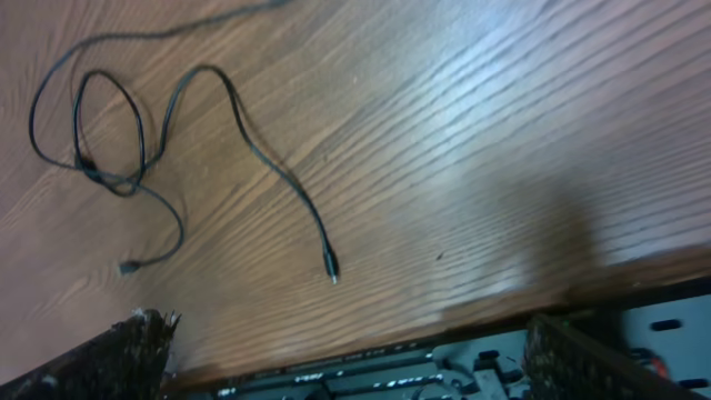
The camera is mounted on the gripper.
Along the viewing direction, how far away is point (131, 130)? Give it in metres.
Around 0.425 metres.
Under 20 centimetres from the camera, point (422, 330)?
no
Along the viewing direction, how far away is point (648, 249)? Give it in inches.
Somewhere near 9.2 inches.
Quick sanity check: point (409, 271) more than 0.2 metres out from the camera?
yes
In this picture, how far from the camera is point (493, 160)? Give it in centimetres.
26.2 centimetres from the camera.
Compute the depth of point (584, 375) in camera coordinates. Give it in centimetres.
Maybe 7.1 centimetres.
